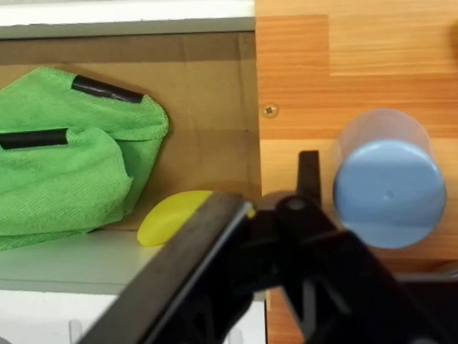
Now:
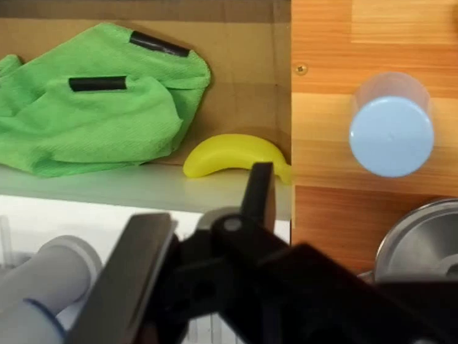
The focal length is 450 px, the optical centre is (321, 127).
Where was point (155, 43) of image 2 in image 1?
[102, 89]
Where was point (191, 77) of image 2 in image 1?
[146, 125]
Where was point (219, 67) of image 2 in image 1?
[178, 113]
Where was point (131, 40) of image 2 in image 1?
[73, 86]
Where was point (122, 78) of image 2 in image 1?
[62, 131]
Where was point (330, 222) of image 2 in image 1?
hidden
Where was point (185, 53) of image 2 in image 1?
[137, 98]
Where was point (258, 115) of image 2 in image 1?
[226, 166]
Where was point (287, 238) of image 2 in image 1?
[261, 322]
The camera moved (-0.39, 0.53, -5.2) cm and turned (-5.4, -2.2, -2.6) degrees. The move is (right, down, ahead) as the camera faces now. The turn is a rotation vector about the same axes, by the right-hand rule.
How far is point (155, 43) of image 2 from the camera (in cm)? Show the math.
In image 1: (102, 89)
Lens distortion: small
Without the rotation = (102, 89) rotated by (5.4, 2.2, 2.6) degrees = (123, 37)
Parallax in x = 123 - 155 = -32 px
Pixels from centre = 123 - 321 = -198 px
Depth = (focal length * move right - pixels from centre * move ahead) / parallax = (450 * (-0.39) - (-198) * (-5.2)) / (-32) = (-175.5 - 1029.6) / (-32) = -1205.1 / (-32) = 37.7 cm
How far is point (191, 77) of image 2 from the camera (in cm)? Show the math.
In image 1: (146, 125)
Lens distortion: small
Without the rotation = (146, 125) rotated by (5.4, 2.2, 2.6) degrees = (166, 75)
Parallax in x = 166 - 191 = -25 px
Pixels from centre = 166 - 321 = -155 px
Depth = (focal length * move right - pixels from centre * move ahead) / parallax = (450 * (-0.39) - (-155) * (-5.2)) / (-25) = (-175.5 - 806) / (-25) = -981.5 / (-25) = 39.3 cm
